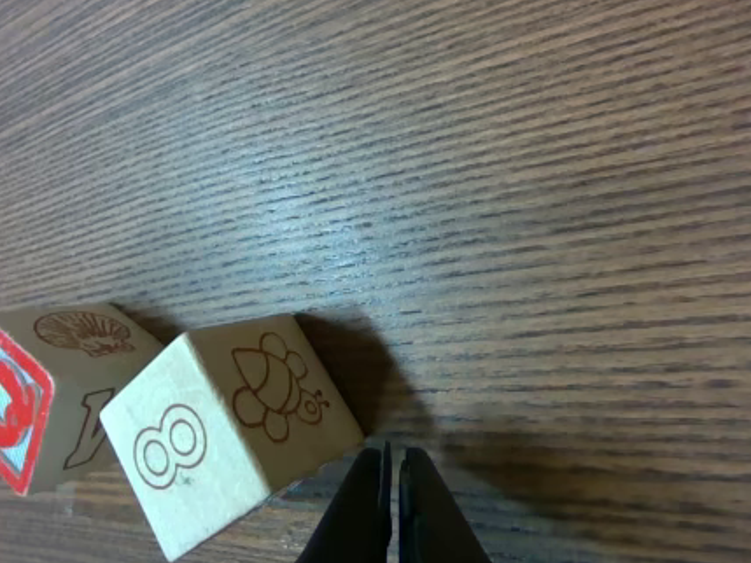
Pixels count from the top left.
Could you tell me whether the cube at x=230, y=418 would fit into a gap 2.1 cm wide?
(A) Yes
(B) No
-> B
